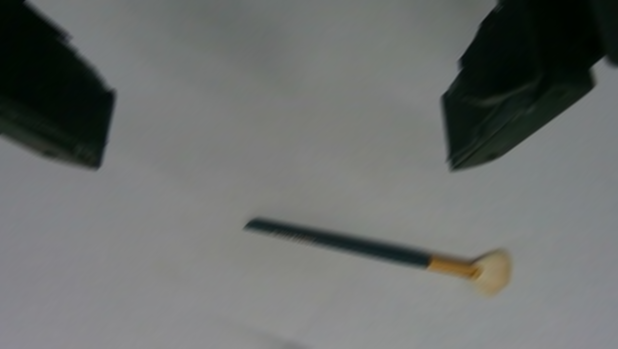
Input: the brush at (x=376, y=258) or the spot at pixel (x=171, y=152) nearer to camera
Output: The spot at pixel (x=171, y=152).
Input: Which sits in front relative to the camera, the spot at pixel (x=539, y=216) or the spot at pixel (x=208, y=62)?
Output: The spot at pixel (x=208, y=62).
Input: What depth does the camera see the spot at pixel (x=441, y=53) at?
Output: 15.5 cm.
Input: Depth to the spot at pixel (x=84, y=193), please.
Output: 18.3 cm.
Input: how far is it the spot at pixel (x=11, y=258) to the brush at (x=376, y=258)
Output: 21.7 cm.
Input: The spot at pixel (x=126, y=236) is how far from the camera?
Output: 19.5 cm.
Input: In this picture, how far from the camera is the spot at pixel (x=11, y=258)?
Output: 20.1 cm.
